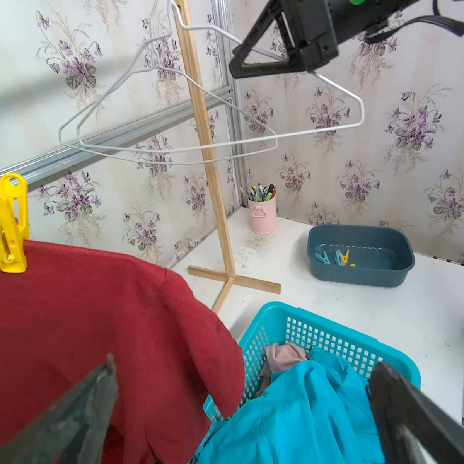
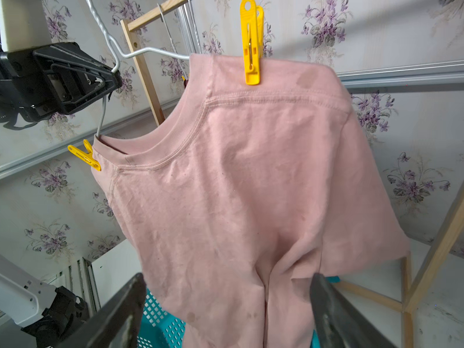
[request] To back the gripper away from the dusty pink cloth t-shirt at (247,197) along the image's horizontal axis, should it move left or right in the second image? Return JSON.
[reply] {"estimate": "left"}
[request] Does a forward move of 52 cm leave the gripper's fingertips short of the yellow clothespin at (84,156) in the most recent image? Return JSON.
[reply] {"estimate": false}
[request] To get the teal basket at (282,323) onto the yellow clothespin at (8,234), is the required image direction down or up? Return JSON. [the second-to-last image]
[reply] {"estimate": "up"}
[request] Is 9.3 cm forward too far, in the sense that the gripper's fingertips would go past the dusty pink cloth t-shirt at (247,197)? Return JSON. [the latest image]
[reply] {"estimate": false}
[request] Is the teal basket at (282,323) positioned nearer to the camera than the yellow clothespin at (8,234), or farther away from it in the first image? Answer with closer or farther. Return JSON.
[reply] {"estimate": "farther"}
